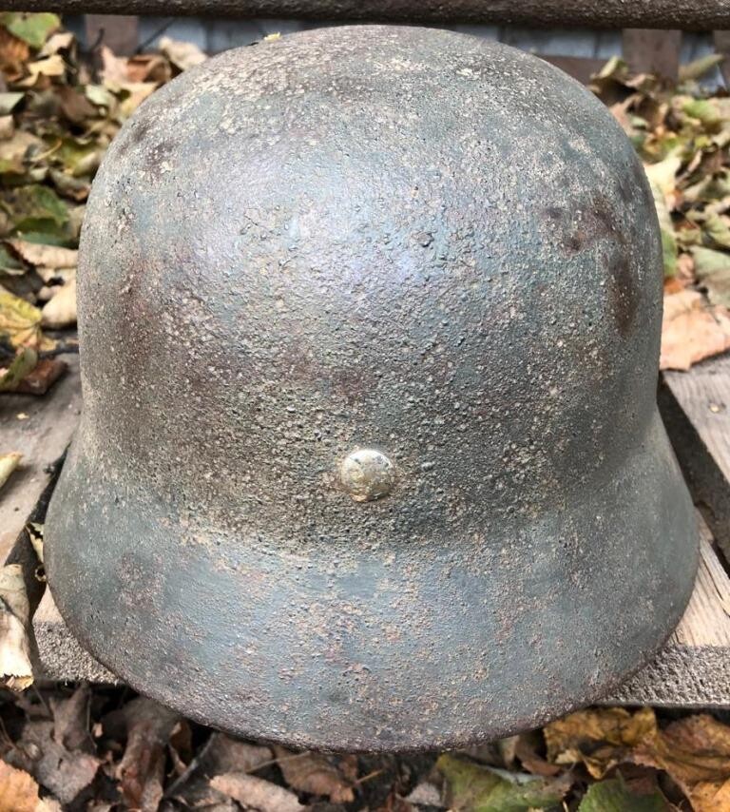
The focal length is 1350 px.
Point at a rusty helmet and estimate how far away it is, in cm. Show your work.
Pixel: (372, 397)
Endpoints: (372, 27), (372, 745)
Apparent size = 745 - 27 = 718 px
Actual size ~ 24.0 cm
Depth = focal length * actual size / apparent size = 1350 * 24.0 / 718 = 45.1 cm
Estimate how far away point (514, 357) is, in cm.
43.7
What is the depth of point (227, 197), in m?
0.434
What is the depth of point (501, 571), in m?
0.456
